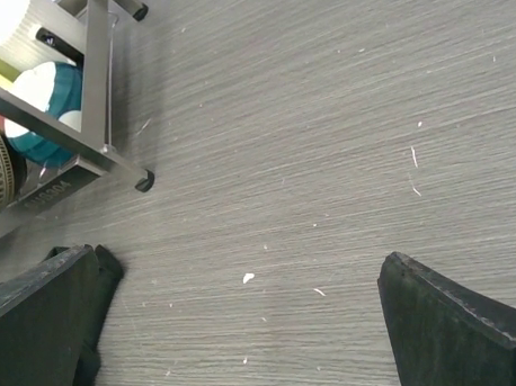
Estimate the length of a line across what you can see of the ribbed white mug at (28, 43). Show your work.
True span ≈ 8.1 cm
Edge pixels: (13, 66), (55, 3)
Span in the image = sqrt((55 - 13)^2 + (66 - 3)^2) = 76 px
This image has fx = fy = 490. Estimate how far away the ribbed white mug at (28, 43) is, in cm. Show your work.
Distance from the camera = focal length * true span / span in the image = 490 * 8.1 / 76 = 52.2 cm
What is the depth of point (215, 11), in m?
0.531
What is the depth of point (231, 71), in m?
0.480
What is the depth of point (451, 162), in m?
0.316
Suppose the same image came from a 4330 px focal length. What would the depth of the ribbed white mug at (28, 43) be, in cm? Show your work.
Distance from the camera = focal length * true span / span in the image = 4330 * 8.1 / 76 = 461.5 cm
